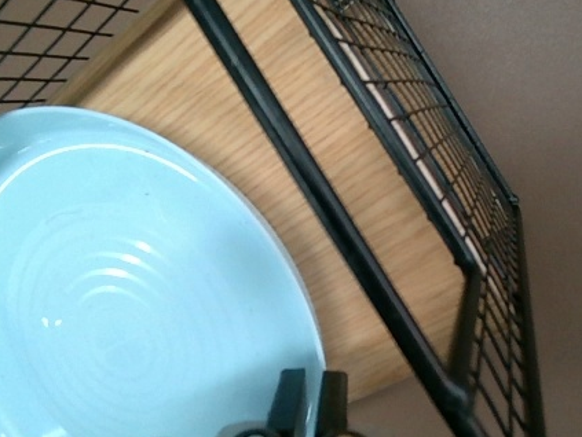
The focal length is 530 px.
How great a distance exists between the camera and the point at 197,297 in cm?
18.2

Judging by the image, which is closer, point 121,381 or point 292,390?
point 292,390

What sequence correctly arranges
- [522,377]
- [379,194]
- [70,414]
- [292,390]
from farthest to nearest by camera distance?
[70,414] > [379,194] > [292,390] > [522,377]

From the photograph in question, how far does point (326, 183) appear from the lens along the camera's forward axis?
3.15 inches

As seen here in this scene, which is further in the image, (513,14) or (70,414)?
(513,14)

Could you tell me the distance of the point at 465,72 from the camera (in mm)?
295

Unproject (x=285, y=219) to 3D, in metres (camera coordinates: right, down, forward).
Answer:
(-0.001, 0.000, 0.183)

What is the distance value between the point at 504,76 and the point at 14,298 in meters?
0.261

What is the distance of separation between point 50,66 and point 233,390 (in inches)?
12.40

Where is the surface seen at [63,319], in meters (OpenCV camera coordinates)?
(-0.084, 0.038, 0.209)

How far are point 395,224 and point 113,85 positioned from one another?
0.363 feet

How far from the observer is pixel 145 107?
19.2 cm

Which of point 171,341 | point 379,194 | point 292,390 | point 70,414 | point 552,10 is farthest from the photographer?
point 552,10

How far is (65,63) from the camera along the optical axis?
36.1 centimetres

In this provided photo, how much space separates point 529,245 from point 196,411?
21.4 centimetres

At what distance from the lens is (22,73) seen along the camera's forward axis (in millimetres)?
386

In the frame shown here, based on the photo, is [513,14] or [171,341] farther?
[513,14]

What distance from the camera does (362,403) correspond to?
0.373m

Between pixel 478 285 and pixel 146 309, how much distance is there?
0.120m

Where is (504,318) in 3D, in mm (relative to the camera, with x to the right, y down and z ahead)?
(59, 27, 141)

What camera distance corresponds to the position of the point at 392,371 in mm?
182

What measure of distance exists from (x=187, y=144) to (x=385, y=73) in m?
0.072

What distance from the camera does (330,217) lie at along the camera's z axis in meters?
0.080
